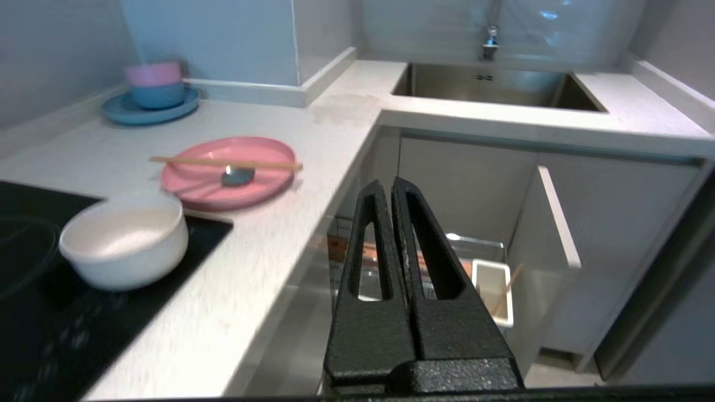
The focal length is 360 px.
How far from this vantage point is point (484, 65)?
1229 millimetres

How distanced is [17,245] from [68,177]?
0.608 feet

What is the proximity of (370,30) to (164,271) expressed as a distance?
46.95 inches

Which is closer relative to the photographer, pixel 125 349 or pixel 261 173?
pixel 125 349

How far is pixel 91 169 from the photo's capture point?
59.0 centimetres

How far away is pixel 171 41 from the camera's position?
83.2cm

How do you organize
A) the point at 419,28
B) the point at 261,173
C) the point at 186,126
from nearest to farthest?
1. the point at 261,173
2. the point at 186,126
3. the point at 419,28

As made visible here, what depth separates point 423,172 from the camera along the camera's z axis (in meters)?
0.915

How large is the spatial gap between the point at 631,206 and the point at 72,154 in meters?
1.154

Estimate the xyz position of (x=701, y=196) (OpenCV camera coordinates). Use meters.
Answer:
(0.766, -0.023, 0.794)

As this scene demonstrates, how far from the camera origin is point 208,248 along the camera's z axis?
0.422m

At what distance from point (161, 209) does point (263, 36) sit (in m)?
0.521

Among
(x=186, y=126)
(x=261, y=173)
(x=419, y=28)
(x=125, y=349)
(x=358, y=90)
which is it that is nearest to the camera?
(x=125, y=349)

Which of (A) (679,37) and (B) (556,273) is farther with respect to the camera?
(A) (679,37)

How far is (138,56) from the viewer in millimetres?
874

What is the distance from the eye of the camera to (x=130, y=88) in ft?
2.543

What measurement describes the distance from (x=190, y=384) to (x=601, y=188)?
2.928ft

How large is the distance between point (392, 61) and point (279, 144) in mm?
865

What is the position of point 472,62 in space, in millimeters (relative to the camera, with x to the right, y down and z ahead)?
(402, -504, 1255)

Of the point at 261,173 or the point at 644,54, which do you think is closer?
the point at 261,173

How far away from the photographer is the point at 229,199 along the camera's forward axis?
47.5cm

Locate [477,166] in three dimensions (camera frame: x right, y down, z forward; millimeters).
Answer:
(289, -98, 870)

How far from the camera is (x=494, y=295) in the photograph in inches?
28.66
